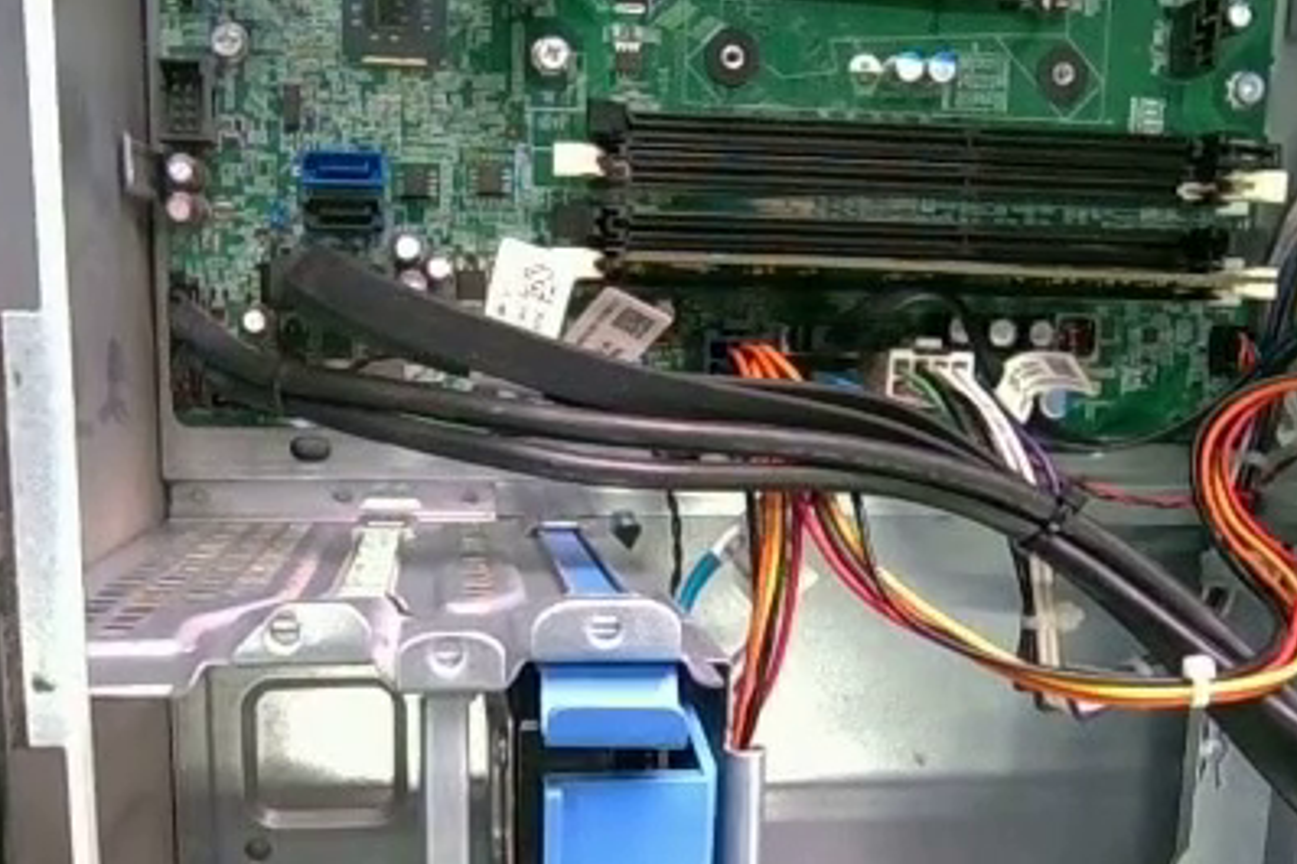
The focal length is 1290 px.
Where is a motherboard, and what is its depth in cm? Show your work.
Location: (858, 70)
Edge pixels: (158, 107), (1266, 107)
Size in pixels = 1266 − 158 = 1108 px
Real size ≈ 24.2 cm
Depth = focal length × real size ÷ size in pixels = 1290 × 24.2 ÷ 1108 = 28.2 cm
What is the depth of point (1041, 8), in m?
0.280
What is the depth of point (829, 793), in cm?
32.4
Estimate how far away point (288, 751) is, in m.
0.303
